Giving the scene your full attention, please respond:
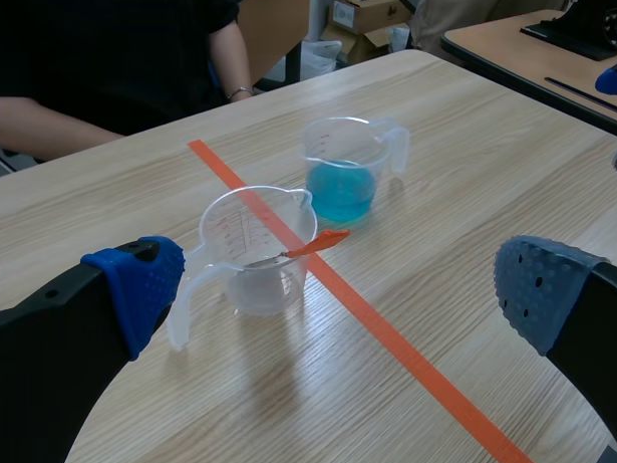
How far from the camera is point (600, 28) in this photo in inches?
35.20

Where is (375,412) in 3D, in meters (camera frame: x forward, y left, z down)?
(0.302, -0.052, 0.140)

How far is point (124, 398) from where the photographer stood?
0.30 m

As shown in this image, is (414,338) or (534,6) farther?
(534,6)

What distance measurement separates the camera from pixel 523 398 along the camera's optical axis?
31.5cm

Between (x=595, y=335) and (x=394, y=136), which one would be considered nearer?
(x=595, y=335)

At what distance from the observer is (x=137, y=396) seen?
0.987 ft

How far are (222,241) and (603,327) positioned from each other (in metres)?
0.31

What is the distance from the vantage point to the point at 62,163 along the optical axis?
496mm

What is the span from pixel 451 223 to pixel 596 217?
0.19 metres

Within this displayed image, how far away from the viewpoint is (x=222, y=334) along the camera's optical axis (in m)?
0.34

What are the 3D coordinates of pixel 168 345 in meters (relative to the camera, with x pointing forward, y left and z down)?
(0.331, 0.119, 0.097)

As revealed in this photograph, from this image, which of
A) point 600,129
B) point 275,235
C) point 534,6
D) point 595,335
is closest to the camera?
point 595,335

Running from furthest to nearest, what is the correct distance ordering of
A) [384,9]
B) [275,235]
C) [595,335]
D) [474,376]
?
[384,9] > [275,235] > [474,376] > [595,335]

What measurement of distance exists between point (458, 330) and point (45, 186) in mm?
483

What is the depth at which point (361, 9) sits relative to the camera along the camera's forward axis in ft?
7.43

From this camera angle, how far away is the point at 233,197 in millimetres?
342

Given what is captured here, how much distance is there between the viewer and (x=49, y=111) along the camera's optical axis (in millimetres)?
628

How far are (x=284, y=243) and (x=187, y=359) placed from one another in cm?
13.6

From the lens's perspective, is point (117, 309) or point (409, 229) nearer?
point (117, 309)

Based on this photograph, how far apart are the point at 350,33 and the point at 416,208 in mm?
2256

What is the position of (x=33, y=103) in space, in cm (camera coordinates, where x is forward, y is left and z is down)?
(61.5, 43.2, -20.1)

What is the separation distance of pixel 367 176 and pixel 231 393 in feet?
0.77
